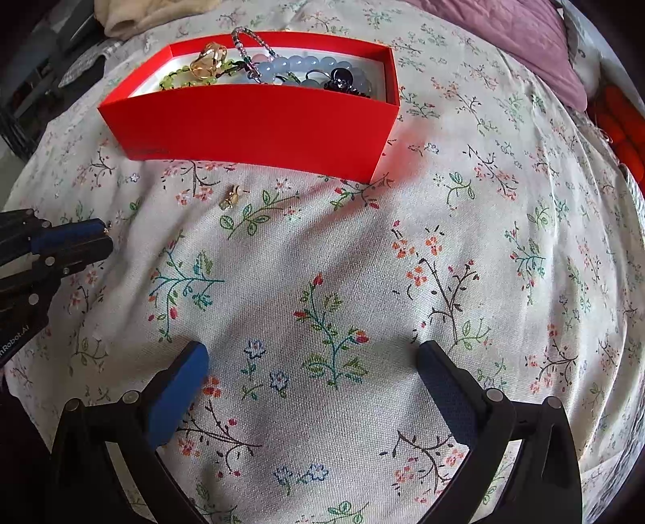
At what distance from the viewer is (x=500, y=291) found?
0.117 m

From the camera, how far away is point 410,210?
0.126m

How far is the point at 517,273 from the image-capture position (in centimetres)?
12.1

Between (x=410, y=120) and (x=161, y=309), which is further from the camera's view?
(x=410, y=120)

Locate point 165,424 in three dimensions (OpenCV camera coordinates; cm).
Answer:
(-5.1, 5.2, 6.1)

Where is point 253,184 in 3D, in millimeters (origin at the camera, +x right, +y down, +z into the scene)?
(-36, -51, 134)

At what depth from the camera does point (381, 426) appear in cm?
9.3

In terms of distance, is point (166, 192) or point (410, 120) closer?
point (166, 192)

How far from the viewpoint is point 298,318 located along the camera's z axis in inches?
4.44

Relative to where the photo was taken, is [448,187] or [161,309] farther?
[448,187]

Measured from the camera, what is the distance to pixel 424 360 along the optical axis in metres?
0.096

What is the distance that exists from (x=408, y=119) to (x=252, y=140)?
4.94 inches

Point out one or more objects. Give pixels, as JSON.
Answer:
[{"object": "purple cloth", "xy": [520, 44]}]

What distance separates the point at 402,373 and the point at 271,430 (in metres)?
0.065

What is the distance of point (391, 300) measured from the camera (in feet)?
0.373

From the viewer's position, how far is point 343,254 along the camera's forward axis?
0.122 meters

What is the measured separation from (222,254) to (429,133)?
16.9cm
